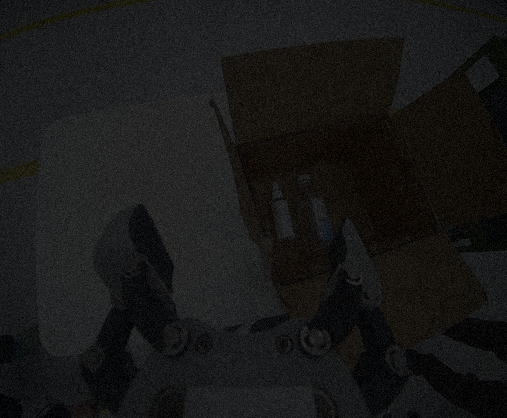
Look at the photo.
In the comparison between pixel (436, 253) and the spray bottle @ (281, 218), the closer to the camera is pixel (436, 253).
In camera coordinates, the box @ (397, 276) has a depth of 27 cm.
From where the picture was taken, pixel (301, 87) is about 28 cm away.
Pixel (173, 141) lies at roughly 49 cm from the camera.
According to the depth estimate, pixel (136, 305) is 7 cm from the camera.
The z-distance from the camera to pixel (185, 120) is 50 cm.
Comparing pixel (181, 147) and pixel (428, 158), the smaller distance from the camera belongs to pixel (428, 158).
